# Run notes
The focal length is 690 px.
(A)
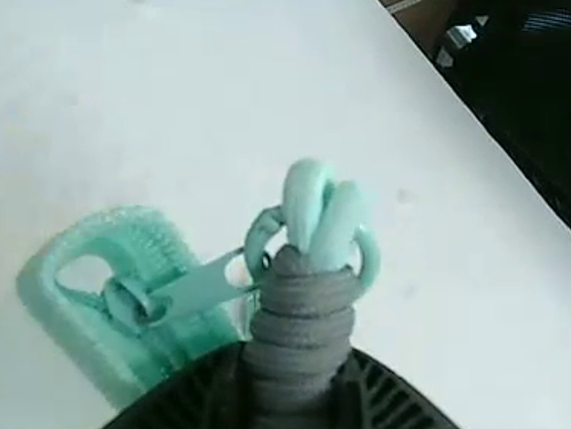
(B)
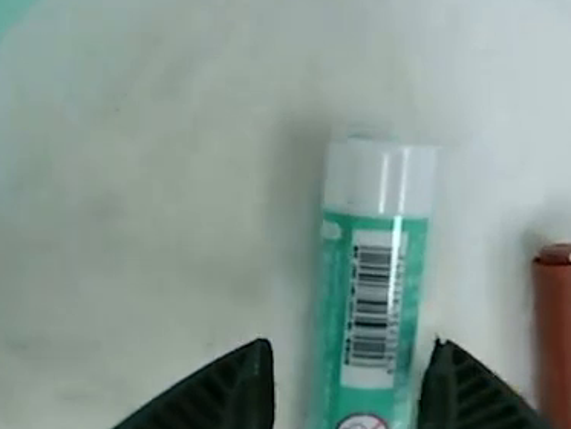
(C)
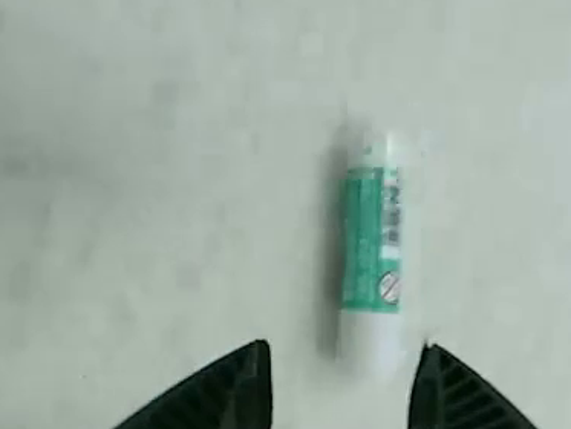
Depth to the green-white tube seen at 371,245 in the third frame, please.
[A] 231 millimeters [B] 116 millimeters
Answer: A
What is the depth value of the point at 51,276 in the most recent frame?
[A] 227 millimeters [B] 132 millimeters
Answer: A
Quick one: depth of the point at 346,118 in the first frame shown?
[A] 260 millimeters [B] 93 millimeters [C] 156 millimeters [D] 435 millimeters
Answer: D
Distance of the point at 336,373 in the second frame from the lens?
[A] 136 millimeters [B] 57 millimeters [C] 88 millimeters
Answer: A
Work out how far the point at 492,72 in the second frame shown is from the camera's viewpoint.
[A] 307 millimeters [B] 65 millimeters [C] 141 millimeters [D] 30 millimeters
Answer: C
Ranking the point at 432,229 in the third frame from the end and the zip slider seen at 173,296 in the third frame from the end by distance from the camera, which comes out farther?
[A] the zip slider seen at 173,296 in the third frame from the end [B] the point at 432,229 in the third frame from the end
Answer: B
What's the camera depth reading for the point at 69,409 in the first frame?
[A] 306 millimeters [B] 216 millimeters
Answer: A
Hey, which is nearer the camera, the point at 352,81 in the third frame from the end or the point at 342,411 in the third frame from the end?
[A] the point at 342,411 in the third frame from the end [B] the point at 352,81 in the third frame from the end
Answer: A
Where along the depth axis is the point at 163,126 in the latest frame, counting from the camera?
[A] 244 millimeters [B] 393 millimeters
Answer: A
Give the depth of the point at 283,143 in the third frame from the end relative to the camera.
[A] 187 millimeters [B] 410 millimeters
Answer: B
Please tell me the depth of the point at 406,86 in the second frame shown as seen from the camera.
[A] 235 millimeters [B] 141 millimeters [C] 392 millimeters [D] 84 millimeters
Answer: B
